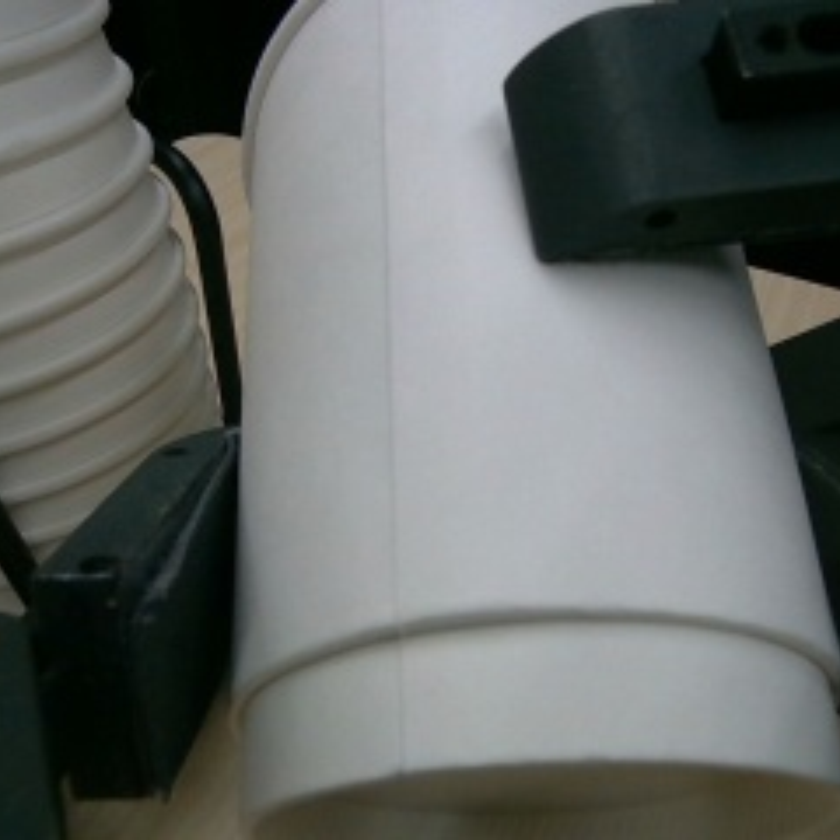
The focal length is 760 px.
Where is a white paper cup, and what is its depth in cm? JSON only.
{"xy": [540, 652], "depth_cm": 6.3}
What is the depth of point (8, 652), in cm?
6.5
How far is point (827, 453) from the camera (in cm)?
8.9
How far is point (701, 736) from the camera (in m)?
0.063
